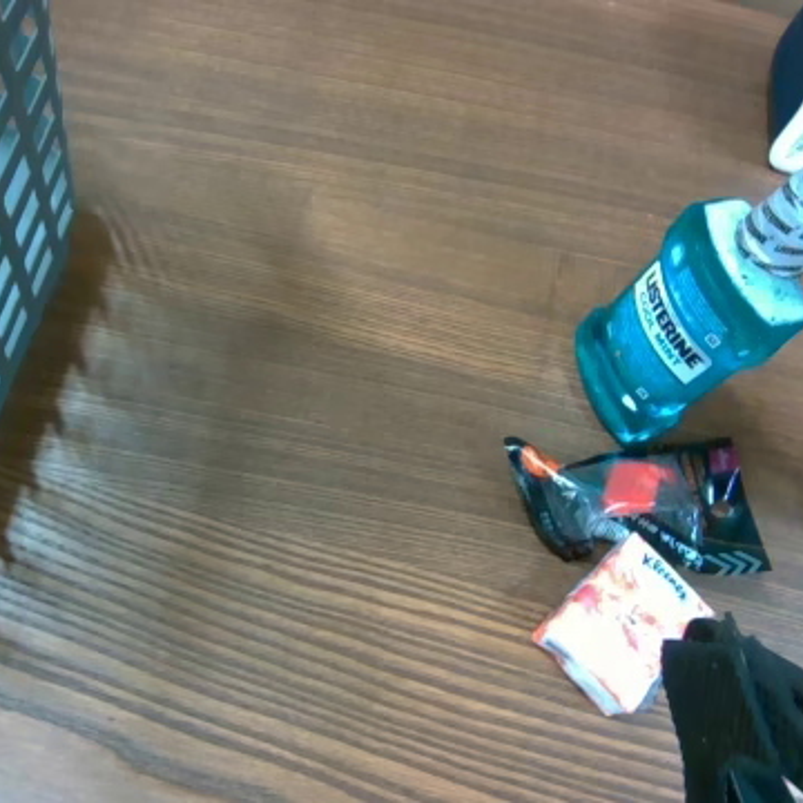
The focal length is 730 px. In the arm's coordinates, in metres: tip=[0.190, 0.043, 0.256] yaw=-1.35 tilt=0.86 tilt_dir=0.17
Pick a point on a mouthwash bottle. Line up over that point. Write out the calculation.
Mouthwash bottle: at (697, 324)
Where the gripper would land: (271, 698)
Error right in the picture ≈ 0.184 m
Error up in the picture ≈ 0.157 m
Picture right, in the arm's axes = (cos(yaw), sin(yaw)) = (cos(-1.35), sin(-1.35)) = (0.219, -0.976)
Picture up, in the arm's axes = (-sin(yaw), cos(yaw)) = (0.976, 0.219)
Move = error right · picture right + error up · picture up = 0.184 · (0.219, -0.976) + 0.157 · (0.976, 0.219) = (0.194, -0.145) m
Goal = tip + move = (0.190, 0.043) + (0.194, -0.145) = (0.384, -0.102) m
Length of the move = √(0.194² + (-0.145)²) = 0.242 m
Lined up already (within 0.02 m)? 0.242 ≥ 0.02, so no
